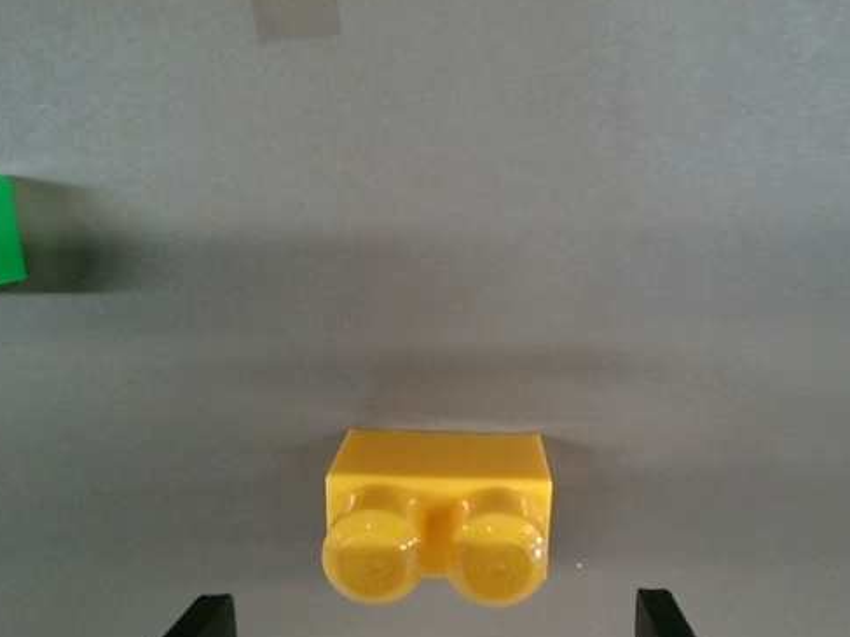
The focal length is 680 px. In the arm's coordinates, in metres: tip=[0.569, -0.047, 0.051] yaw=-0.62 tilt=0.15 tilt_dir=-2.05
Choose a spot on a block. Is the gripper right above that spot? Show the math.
Block: pixel (451, 506)
Spot straight below the gripper: (442, 558)
Error right in the image ≈ 0.002 m
Error up in the image ≈ 0.010 m
Image right, in the arm's axes = (cos(yaw), sin(yaw)) = (cos(-0.62), sin(-0.62)) = (0.814, -0.581)
Image up, in the arm's axes = (-sin(yaw), cos(yaw)) = (0.581, 0.814)
Move = error right × image right + error up × image up = 0.002 × (0.814, -0.581) + 0.010 × (0.581, 0.814) = (0.007, 0.007) m
Goal = tip + move = (0.569, -0.047) + (0.007, 0.007) = (0.576, -0.040) m
Length of the move = √(0.007² + 0.007²) = 0.010 m
Lined up (within 0.02 m)? 0.010 < 0.02, so yes
